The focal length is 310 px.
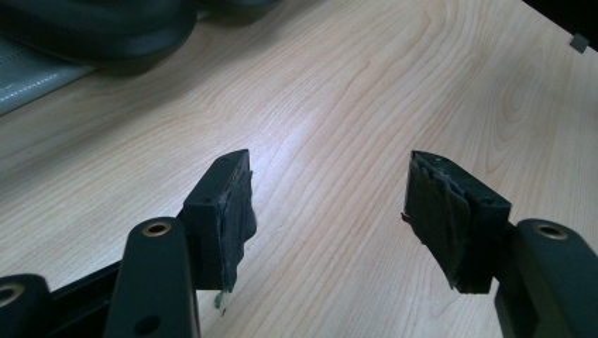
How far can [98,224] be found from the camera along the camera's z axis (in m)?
0.140

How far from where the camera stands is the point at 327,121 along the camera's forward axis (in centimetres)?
21.2

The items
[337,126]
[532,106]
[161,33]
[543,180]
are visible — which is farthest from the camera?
[532,106]

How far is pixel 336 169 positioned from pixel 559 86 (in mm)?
316

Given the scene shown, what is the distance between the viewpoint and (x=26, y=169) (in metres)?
0.142

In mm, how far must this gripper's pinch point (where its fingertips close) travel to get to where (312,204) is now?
65

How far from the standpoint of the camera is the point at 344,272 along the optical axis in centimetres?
16.2

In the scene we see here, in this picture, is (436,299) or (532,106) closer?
(436,299)

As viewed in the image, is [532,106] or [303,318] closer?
[303,318]

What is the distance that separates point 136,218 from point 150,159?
33 millimetres

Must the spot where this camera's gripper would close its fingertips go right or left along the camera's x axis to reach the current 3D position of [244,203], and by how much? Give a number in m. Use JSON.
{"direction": "left", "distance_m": 0.027}

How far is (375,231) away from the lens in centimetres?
18.0

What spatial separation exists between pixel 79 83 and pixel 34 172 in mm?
58

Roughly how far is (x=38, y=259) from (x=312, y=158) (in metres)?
0.142

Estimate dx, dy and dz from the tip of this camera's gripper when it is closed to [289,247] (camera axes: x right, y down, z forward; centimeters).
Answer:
(-1.5, 3.5, 4.8)

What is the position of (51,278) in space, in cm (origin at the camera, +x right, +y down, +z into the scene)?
(-10.2, 4.6, 12.5)

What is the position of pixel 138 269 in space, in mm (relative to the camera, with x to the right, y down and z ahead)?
(-30, 19, 58)

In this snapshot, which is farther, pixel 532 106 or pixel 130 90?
pixel 532 106

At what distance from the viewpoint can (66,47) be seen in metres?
0.146

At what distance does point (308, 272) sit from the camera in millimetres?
156

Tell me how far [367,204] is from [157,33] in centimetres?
15.2

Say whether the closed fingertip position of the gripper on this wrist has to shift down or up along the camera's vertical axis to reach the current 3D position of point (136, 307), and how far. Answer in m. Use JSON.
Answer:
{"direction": "down", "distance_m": 0.016}

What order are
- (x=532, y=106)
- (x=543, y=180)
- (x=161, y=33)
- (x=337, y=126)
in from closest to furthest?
(x=161, y=33), (x=337, y=126), (x=543, y=180), (x=532, y=106)

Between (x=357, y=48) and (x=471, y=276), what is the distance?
0.751ft

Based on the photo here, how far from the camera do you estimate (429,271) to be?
0.581ft

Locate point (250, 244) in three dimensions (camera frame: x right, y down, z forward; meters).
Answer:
(-0.024, 0.039, 0.155)

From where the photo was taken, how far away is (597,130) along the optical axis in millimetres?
314
